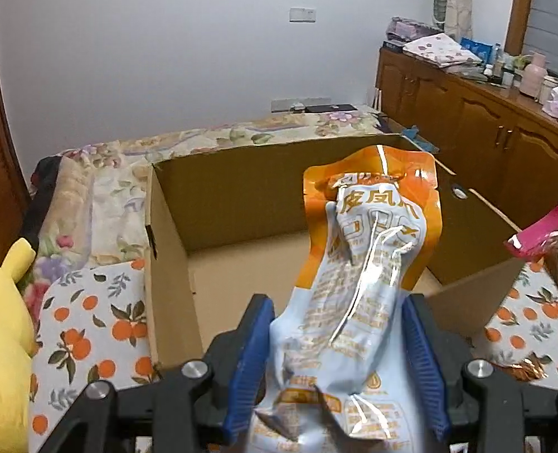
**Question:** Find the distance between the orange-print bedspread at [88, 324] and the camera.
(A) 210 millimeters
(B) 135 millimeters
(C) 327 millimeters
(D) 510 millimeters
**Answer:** C

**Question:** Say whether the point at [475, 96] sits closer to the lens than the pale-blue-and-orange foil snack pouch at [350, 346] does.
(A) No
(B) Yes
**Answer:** A

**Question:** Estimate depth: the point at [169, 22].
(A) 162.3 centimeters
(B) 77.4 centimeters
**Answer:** A

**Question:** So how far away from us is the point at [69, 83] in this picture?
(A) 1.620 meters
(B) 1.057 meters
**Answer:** A

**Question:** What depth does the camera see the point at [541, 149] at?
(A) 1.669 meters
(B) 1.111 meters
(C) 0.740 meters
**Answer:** B

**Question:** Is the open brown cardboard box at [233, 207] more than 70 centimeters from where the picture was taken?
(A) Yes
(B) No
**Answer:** B

